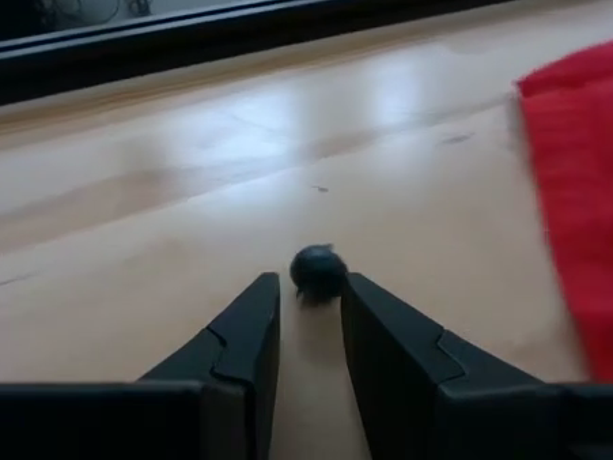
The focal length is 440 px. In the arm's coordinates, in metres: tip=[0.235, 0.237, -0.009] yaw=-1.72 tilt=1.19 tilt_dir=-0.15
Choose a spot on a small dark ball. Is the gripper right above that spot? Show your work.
Small dark ball: pixel (314, 270)
Going straight down, the gripper lands at: (317, 298)
Error right in the picture ≈ -0.001 m
Error up in the picture ≈ 0.005 m
Picture right, in the arm's axes = (cos(yaw), sin(yaw)) = (cos(-1.72), sin(-1.72)) = (-0.149, -0.989)
Picture up, in the arm's axes = (-sin(yaw), cos(yaw)) = (0.989, -0.149)
Move = error right × picture right + error up × picture up = -0.001 × (-0.149, -0.989) + 0.005 × (0.989, -0.149) = (0.005, 0.000) m
Target = tip + move = (0.235, 0.237) + (0.005, 0.000) = (0.240, 0.237) m
Distance to move = √(0.005² + 0.000²) = 0.005 m
Lined up (within 0.02 m)? 0.005 < 0.02, so yes
